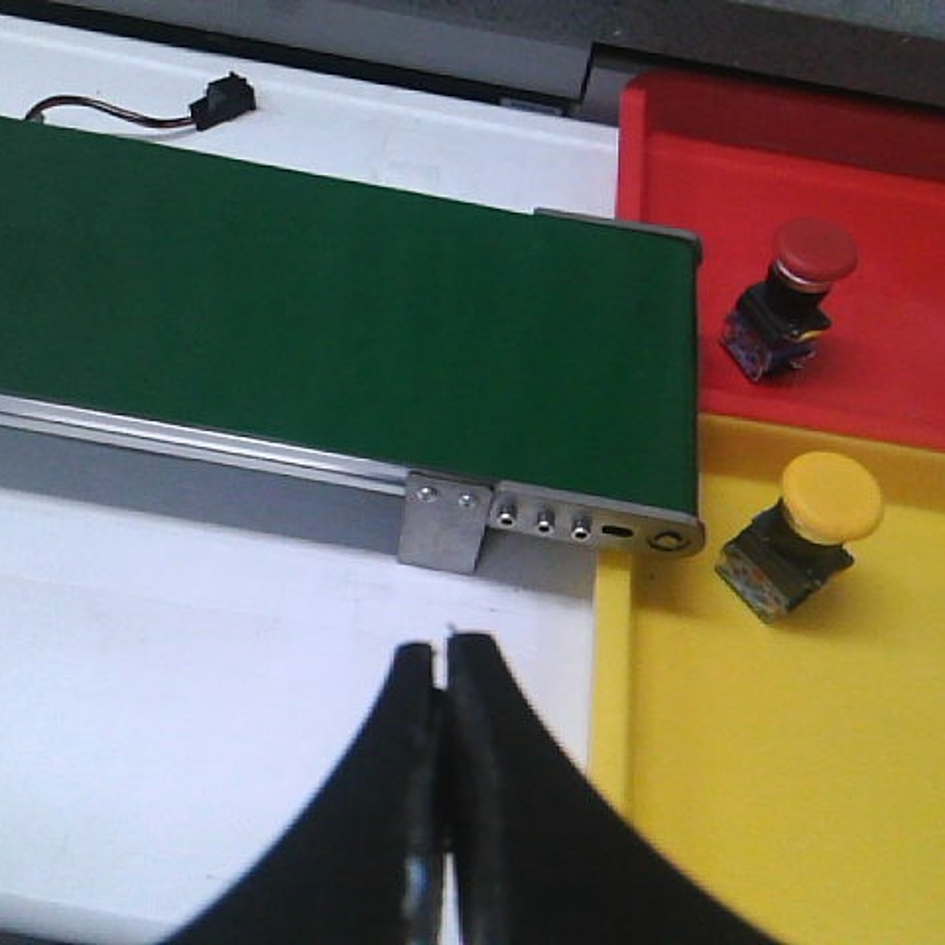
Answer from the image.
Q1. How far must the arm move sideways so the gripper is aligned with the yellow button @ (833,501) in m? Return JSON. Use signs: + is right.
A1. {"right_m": 0.142}

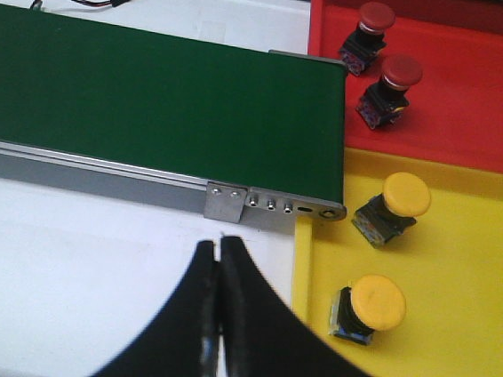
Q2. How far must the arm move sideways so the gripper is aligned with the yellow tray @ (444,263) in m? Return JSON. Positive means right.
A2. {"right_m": 0.202}

